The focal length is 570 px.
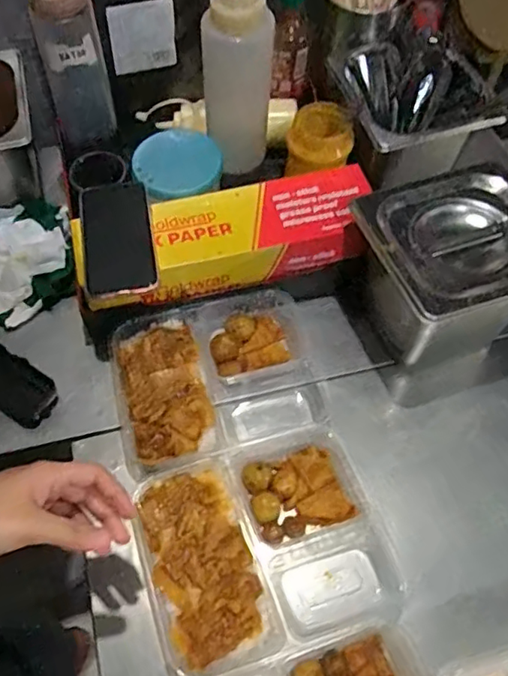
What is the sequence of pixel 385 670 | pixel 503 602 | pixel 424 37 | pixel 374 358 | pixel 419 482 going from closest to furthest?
pixel 385 670, pixel 503 602, pixel 419 482, pixel 374 358, pixel 424 37

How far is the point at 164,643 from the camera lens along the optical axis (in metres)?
0.481

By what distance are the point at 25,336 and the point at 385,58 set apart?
0.561m

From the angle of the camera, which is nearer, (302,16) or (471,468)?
(471,468)

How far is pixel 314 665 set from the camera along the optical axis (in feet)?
1.571

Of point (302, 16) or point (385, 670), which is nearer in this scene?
point (385, 670)

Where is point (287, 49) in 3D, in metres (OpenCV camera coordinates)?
(0.041, -0.379, 0.752)

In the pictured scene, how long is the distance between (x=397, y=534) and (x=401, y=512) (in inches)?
0.90

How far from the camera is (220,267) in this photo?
2.006 feet

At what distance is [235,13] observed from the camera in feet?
1.858

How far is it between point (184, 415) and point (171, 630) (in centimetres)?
19.4

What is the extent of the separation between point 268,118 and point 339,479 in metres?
0.455

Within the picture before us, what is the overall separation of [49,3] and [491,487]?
648 mm

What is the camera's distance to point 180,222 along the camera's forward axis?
61.9 centimetres

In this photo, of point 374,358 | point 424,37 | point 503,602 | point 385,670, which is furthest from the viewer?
point 424,37

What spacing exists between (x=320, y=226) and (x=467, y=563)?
0.367m

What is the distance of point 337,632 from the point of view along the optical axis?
48.2cm

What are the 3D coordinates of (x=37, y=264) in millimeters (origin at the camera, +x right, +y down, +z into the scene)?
(-269, -91, 680)

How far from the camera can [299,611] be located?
51.7cm

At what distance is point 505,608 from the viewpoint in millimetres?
535

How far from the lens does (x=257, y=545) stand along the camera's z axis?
532mm

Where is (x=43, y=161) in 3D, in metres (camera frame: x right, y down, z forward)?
(-0.296, -0.248, 0.776)

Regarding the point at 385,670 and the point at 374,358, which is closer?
the point at 385,670
